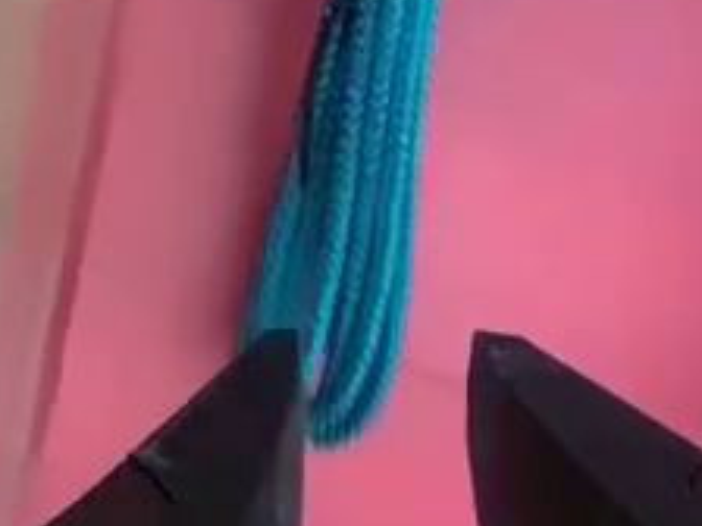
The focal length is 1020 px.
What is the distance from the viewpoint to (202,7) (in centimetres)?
15.2

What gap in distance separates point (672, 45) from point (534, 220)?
0.041m

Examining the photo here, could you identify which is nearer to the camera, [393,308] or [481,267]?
[393,308]

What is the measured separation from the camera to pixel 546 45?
0.179 meters

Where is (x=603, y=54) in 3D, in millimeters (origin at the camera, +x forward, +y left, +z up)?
(185, -45, 38)

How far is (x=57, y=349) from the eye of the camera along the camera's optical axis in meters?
0.171

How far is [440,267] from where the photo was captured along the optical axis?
0.638ft

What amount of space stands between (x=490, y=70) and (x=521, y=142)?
1.7 centimetres

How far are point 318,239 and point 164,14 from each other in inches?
1.61

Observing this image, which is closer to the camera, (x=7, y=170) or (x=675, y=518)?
(x=675, y=518)

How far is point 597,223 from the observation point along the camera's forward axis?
20.5 cm

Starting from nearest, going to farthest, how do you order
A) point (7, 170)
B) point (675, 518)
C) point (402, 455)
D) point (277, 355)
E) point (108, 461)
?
point (675, 518) < point (277, 355) < point (7, 170) < point (108, 461) < point (402, 455)

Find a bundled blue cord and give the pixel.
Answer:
[377, 61]

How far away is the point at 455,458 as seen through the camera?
22.2 cm

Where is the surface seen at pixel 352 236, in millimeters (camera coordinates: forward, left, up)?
(152, 0, 4)

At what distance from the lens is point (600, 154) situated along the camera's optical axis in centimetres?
19.6

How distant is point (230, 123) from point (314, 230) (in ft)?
0.079

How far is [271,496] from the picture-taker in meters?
0.075
